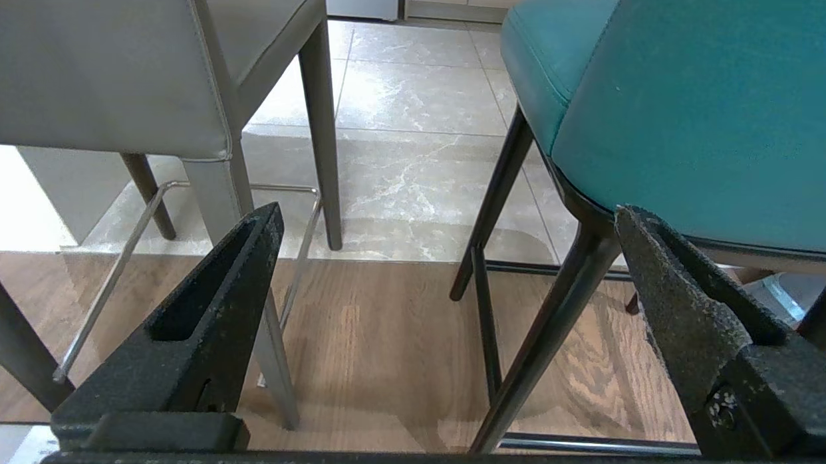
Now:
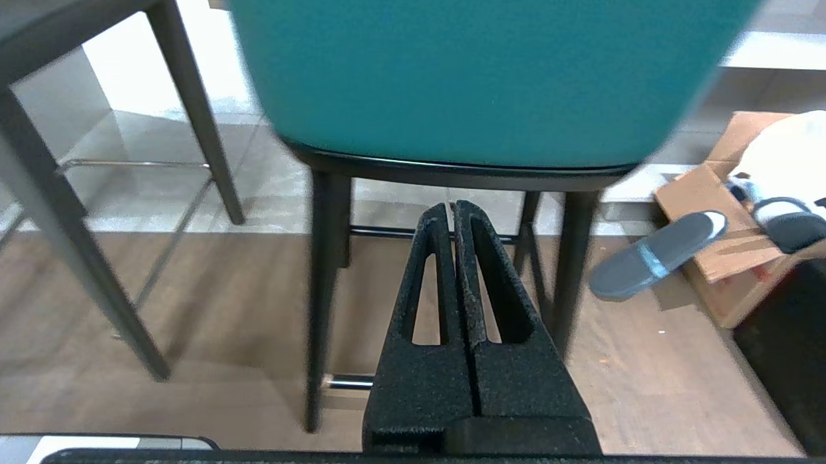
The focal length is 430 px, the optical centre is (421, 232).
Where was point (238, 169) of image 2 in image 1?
hidden
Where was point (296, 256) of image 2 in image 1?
[402, 286]
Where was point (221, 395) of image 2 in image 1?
[357, 445]
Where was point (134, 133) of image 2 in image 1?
hidden
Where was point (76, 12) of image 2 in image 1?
[278, 44]
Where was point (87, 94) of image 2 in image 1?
hidden
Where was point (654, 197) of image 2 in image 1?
hidden
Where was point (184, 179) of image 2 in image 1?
[268, 198]
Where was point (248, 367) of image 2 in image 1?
[379, 412]
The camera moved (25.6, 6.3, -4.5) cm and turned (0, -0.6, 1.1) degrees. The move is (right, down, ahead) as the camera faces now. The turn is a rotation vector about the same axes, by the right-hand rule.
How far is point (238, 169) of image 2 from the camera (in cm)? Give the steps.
In image 1: hidden, so can't triangulate
Estimated depth ~ 118.9 cm
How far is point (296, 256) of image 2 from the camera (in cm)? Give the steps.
In image 1: (402, 286)
Lens distortion: small
Corrected for the turn = (402, 286) rotated by (0, 0.6, -1.1) degrees = (408, 286)
Shift in x = 408 - 296 = 112 px
Pixels from centre = 408 - 421 = -13 px
Depth = (focal length * move right - pixels from centre * move ahead) / shift = (430 * 25.6 - (-13) * (-4.5)) / 112 = (11008 - 58.5) / 112 = 10949.5 / 112 = 97.8 cm
